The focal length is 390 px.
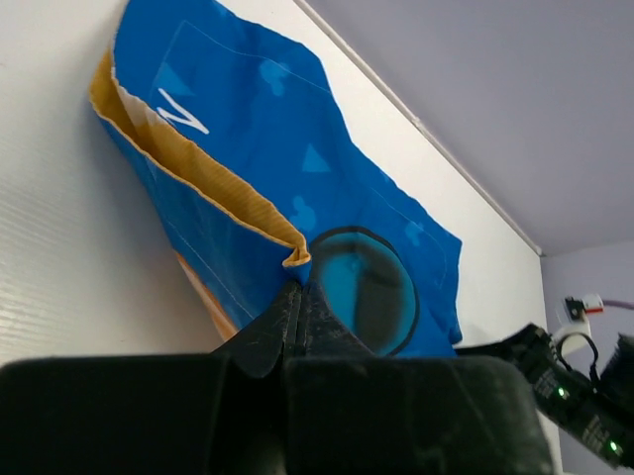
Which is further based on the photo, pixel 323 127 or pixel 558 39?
pixel 558 39

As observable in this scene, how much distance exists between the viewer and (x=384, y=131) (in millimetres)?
560

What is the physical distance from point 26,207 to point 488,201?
763mm

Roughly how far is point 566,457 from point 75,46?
0.989 metres

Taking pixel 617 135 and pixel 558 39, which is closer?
pixel 558 39

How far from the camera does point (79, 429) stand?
1.21 inches

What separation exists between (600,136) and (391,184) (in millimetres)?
398

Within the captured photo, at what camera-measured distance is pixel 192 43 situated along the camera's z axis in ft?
1.121

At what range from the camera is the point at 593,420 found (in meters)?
0.380

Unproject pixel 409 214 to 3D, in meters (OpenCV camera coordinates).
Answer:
(0.116, -0.038, 0.504)

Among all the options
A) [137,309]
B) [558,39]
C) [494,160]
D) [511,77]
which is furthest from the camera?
[494,160]

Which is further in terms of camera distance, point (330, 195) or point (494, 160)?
point (494, 160)

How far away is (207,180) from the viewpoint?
193 mm

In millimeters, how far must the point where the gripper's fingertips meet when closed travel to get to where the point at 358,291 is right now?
268

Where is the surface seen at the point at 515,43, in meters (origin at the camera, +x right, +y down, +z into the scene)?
(0.266, -0.272, 0.521)

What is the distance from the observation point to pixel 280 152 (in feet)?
1.260

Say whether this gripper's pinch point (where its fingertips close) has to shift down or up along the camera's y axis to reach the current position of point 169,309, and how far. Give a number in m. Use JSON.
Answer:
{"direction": "down", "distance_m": 0.032}

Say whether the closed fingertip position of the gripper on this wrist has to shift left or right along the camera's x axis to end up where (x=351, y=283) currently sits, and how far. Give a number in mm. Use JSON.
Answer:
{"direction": "right", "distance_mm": 39}

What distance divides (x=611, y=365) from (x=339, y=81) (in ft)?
1.453

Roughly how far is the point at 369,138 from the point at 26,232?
0.407 metres

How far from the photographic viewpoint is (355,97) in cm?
52.6

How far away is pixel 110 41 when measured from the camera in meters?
0.292

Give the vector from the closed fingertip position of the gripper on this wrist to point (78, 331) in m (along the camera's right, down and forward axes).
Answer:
(-0.145, 0.039, 0.090)

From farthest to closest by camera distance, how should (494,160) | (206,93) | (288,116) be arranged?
(494,160) → (288,116) → (206,93)

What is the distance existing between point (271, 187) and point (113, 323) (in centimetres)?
17.9

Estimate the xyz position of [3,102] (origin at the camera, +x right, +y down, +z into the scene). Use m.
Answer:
(-0.199, -0.089, 0.241)

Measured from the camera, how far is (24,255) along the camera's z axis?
0.229 meters
